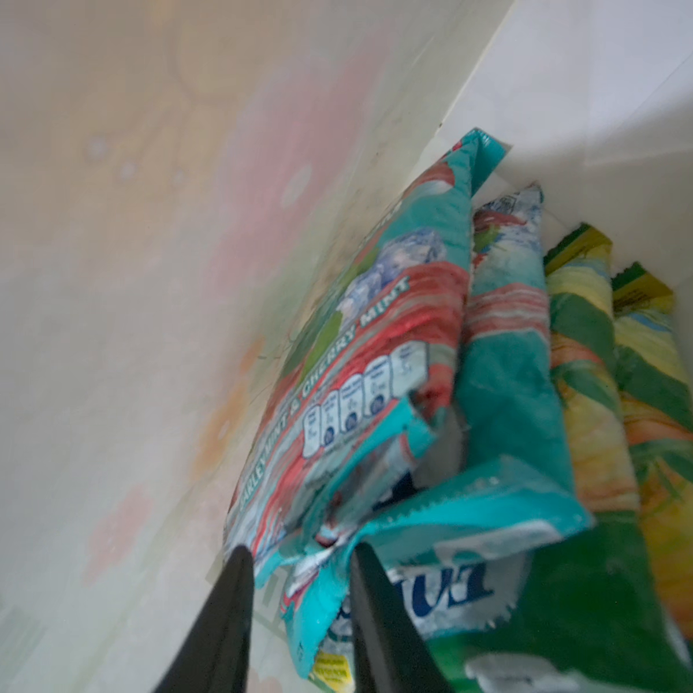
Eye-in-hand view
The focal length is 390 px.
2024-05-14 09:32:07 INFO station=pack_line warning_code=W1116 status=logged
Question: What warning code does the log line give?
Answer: The warning code is W1116.

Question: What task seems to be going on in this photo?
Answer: A gripper seems to be picking up or placing a packet among others.

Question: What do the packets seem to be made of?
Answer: Shiny plastic film

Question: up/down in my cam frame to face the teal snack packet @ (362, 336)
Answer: up

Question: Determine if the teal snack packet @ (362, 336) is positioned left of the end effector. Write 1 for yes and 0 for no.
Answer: 0

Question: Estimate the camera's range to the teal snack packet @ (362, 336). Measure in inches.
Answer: 4.2

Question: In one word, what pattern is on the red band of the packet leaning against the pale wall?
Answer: Stripes

